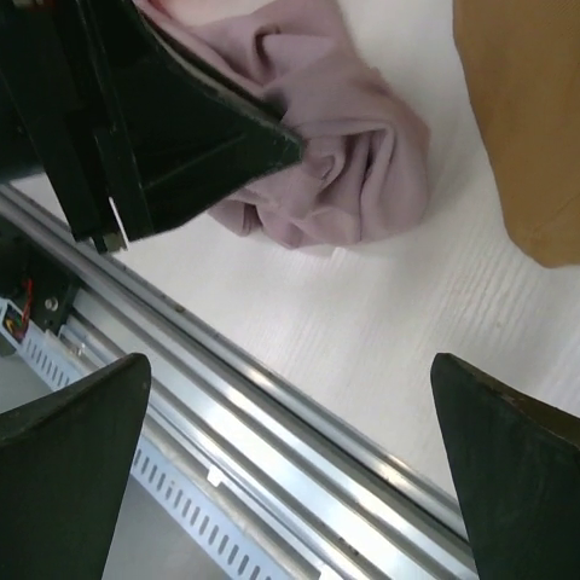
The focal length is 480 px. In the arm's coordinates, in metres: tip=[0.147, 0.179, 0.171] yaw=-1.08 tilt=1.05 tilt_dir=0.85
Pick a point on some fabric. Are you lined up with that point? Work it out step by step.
Fabric: at (357, 187)
Where the gripper would land if lowered vertically: (430, 345)
Error right in the picture ≈ -0.022 m
Error up in the picture ≈ 0.086 m
Picture right, in the arm's axes = (cos(yaw), sin(yaw)) = (cos(-1.08), sin(-1.08)) = (0.471, -0.882)
Picture up, in the arm's axes = (-sin(yaw), cos(yaw)) = (0.882, 0.471)
Move = error right * picture right + error up * picture up = -0.022 * (0.471, -0.882) + 0.086 * (0.882, 0.471) = (0.065, 0.060) m
Target = tip + move = (0.147, 0.179) + (0.065, 0.060) = (0.212, 0.239) m
Distance to move = sqrt(0.065^2 + 0.060^2) = 0.088 m
Lined up (within 0.02 m)? 0.088 >= 0.02, so no
